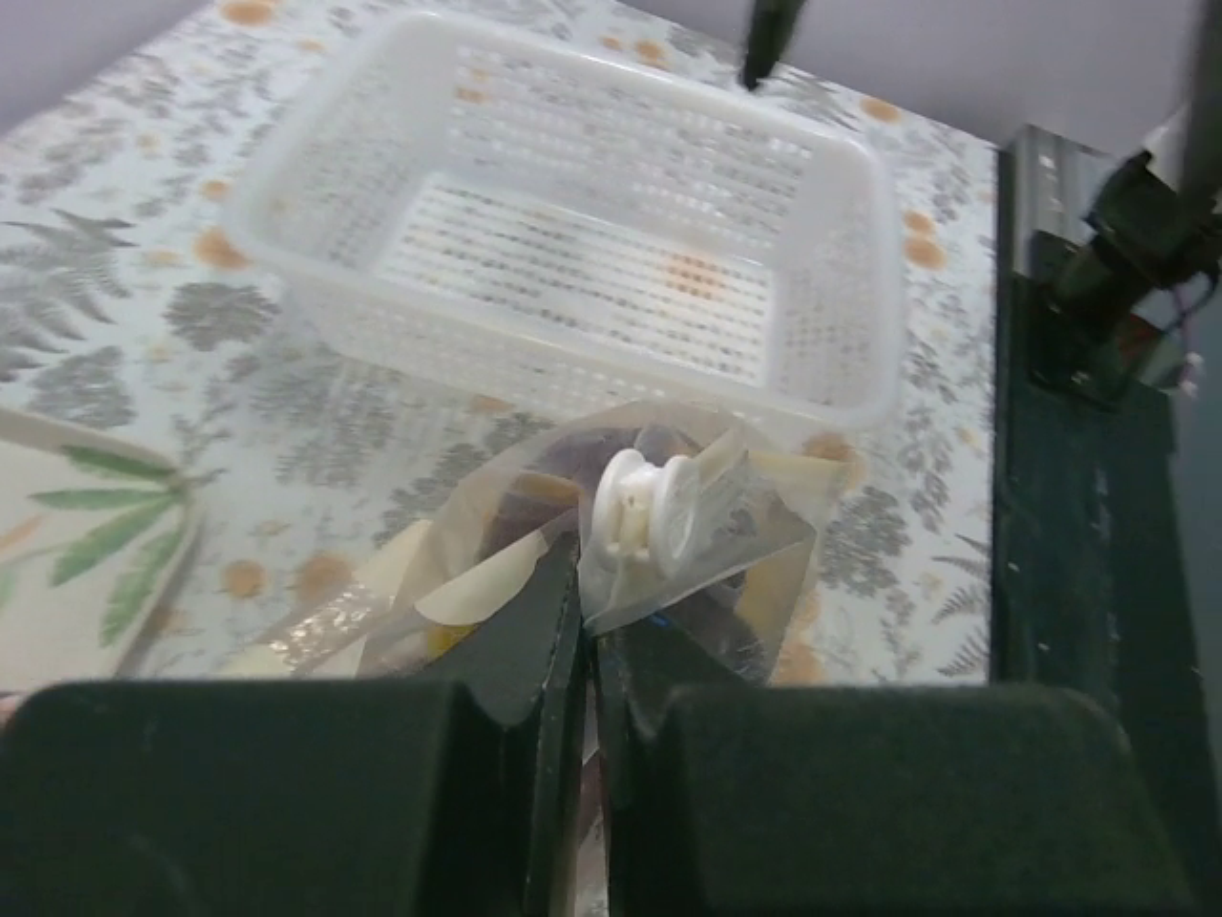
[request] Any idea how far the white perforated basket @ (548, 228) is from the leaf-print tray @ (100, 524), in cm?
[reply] approximately 34.1 cm
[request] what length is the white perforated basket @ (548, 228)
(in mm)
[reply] approximately 350 mm
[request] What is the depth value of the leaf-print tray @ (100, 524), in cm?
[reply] approximately 36.1 cm
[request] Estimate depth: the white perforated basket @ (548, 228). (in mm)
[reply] approximately 543 mm
